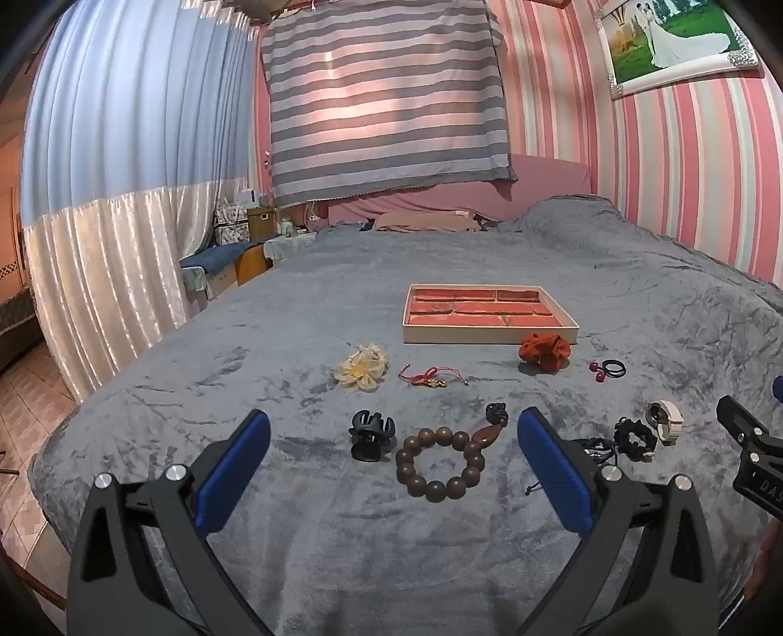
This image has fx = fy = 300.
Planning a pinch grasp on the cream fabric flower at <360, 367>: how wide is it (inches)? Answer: Approximately 3.3 inches
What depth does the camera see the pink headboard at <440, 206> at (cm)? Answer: Approximately 198.9 centimeters
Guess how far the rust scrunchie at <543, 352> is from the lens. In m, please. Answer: Approximately 0.402 meters
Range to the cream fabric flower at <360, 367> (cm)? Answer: Approximately 42.9 centimeters
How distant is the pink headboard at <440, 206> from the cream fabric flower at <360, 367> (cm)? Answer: Approximately 182.7 centimeters
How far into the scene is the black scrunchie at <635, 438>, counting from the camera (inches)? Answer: Approximately 10.7 inches
